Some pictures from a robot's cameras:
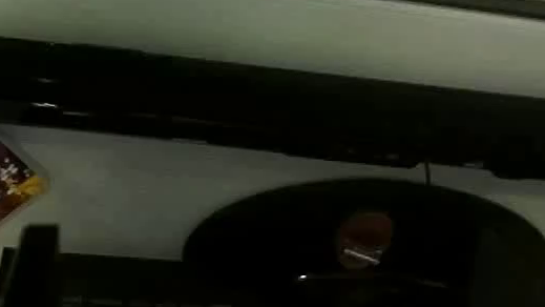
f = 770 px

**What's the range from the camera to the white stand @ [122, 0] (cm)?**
~68.0 cm

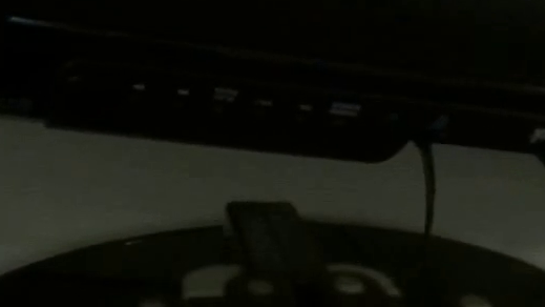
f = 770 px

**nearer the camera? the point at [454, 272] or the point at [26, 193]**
the point at [26, 193]

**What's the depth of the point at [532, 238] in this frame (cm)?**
~39.3 cm

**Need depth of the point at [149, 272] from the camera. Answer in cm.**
~32.1 cm

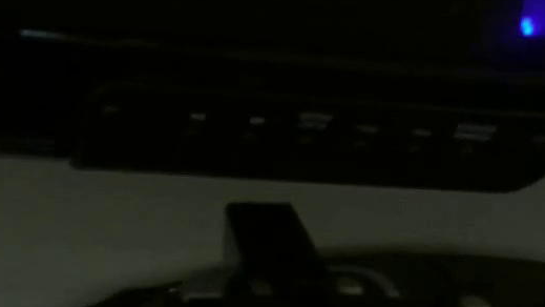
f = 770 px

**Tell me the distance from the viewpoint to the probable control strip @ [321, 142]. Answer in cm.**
~17.9 cm

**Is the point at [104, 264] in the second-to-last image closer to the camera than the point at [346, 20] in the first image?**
yes

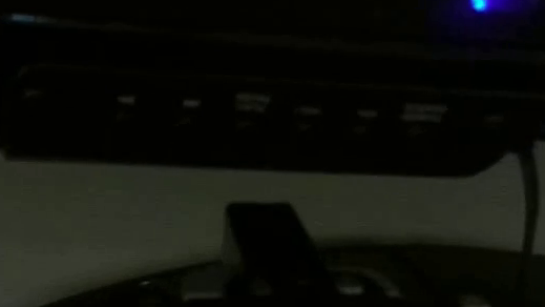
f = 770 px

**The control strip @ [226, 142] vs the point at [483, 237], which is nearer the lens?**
the control strip @ [226, 142]

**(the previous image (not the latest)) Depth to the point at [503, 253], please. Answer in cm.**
~31.3 cm

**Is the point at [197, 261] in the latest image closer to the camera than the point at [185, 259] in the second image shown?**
yes

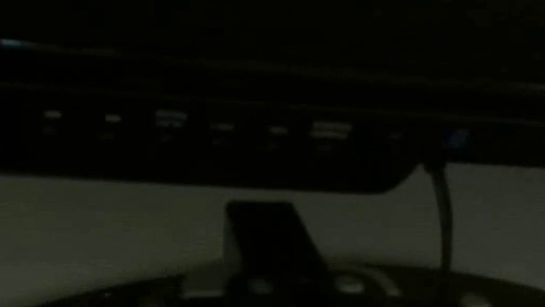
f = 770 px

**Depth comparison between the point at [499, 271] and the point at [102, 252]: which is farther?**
the point at [499, 271]

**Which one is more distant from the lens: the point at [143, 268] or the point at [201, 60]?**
the point at [143, 268]

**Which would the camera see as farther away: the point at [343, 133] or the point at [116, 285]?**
the point at [116, 285]

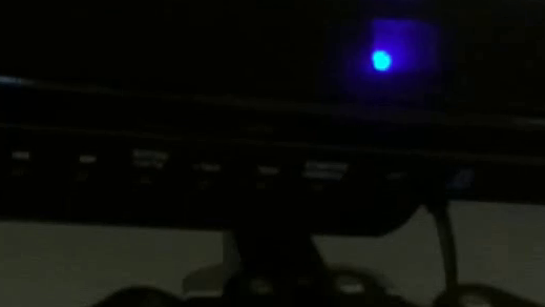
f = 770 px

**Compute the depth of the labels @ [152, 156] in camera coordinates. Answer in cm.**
~15.6 cm

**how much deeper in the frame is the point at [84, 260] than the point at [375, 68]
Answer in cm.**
~6.7 cm

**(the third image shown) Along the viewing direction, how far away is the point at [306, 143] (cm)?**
~17.8 cm

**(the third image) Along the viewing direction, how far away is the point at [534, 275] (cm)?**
~30.8 cm

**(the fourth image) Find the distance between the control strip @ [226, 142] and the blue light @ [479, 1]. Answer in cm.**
~6.5 cm

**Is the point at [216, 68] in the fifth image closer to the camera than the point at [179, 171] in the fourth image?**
yes

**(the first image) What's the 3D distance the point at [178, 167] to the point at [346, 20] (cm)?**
~21.7 cm

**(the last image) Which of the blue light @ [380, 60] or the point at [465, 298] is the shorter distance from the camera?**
the point at [465, 298]

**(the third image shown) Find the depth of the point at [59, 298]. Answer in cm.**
~26.5 cm

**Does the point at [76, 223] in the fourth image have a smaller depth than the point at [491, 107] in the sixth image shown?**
no

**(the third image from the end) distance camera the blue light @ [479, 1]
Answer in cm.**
~18.4 cm

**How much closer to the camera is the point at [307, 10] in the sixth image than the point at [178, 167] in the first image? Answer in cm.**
59.5 cm

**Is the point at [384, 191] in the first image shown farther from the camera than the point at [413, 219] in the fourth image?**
yes

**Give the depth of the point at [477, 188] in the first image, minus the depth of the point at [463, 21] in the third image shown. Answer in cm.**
65.7 cm

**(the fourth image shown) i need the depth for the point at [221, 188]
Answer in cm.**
~26.1 cm

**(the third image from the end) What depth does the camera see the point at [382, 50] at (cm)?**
~16.7 cm

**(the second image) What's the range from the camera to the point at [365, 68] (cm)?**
~24.3 cm

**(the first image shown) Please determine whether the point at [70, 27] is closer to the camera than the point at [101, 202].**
yes

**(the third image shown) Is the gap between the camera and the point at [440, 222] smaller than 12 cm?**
no

